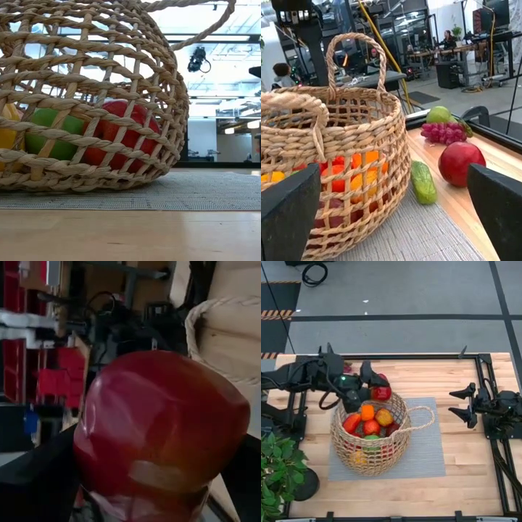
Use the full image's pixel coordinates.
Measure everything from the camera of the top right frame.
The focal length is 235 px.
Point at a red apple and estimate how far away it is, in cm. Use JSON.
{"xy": [461, 163], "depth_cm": 40.5}
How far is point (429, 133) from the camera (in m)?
0.638
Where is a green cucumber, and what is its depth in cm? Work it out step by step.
Pixel: (422, 181)
Edges: (412, 185), (432, 179)
Apparent size = sqrt((432 - 412)^2 + (185 - 179)^2) = 21 px
Actual size: about 3.7 cm
Distance = focal length * actual size / apparent size = 235 * 3.7 / 21 = 41.4 cm
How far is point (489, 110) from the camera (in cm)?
337.8
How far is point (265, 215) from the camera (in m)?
0.061
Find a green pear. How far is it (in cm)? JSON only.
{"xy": [439, 115], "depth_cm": 66.4}
